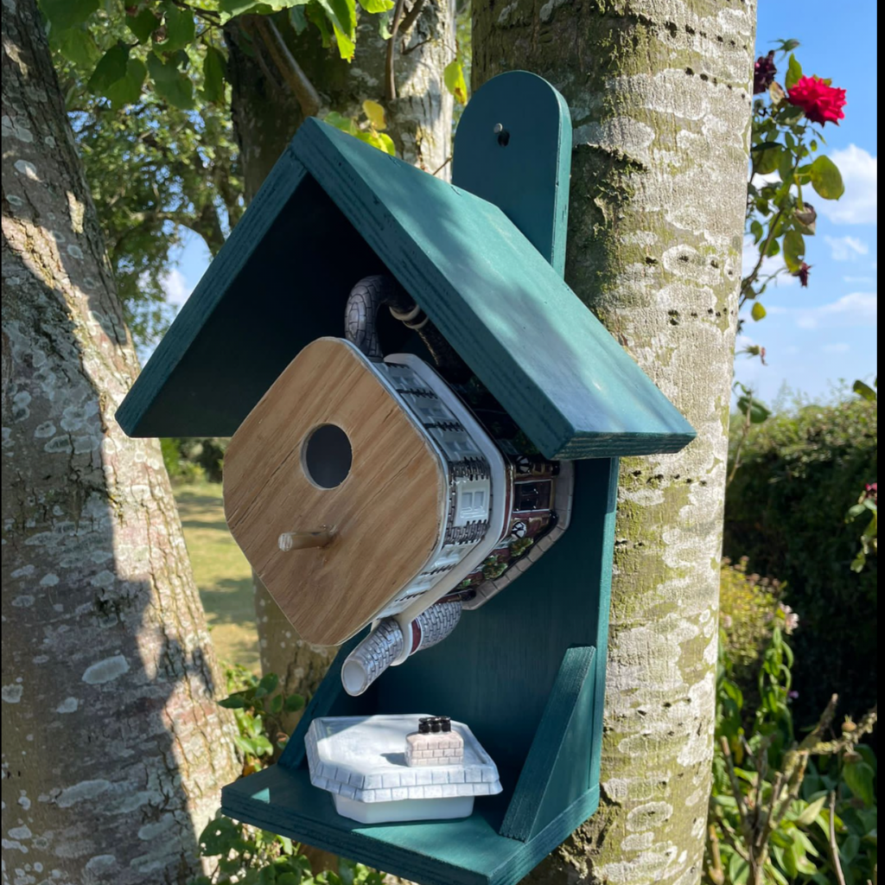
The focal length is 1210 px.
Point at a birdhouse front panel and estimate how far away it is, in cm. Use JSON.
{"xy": [333, 490], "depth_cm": 63.1}
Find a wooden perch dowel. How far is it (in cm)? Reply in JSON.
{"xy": [303, 540], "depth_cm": 61.2}
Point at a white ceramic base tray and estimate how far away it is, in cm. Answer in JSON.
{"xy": [403, 809], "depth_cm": 64.3}
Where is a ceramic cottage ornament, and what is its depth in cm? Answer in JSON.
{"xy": [397, 770], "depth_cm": 63.9}
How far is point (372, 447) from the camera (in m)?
0.62
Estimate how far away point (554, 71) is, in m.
0.75
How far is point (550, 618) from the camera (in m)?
0.69
